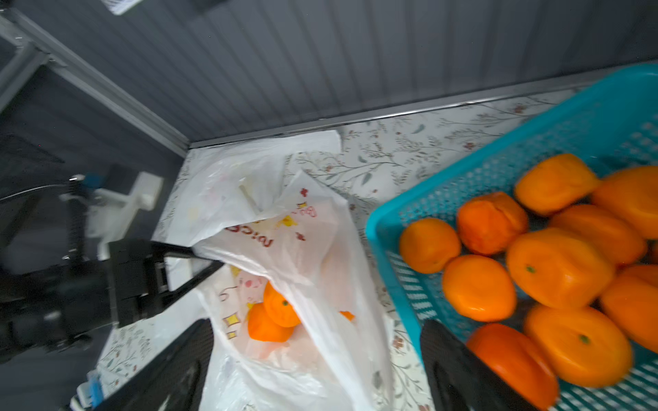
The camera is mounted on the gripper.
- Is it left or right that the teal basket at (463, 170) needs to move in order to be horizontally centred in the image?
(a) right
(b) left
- b
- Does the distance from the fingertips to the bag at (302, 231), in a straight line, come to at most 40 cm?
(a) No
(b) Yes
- b
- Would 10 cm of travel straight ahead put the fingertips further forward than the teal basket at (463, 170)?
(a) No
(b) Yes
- a
